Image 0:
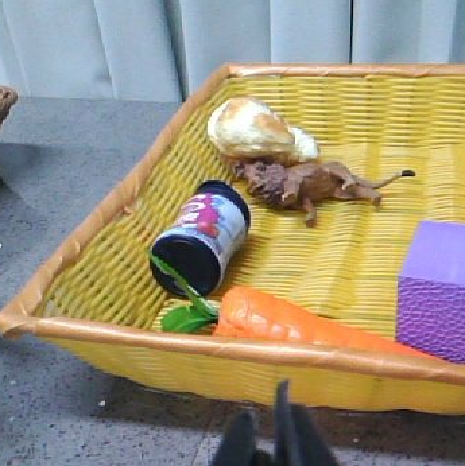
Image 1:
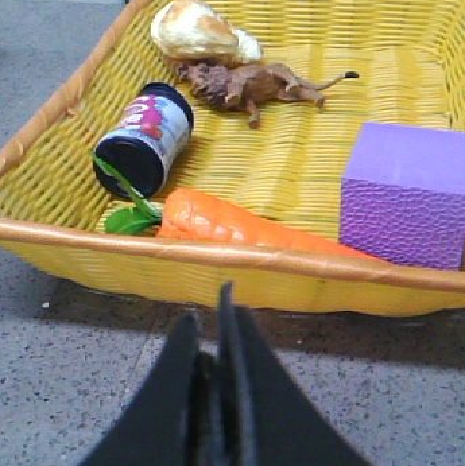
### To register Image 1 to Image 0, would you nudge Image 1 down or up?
Down.

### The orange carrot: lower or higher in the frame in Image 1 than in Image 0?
Higher.

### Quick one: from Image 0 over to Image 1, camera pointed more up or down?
Down.

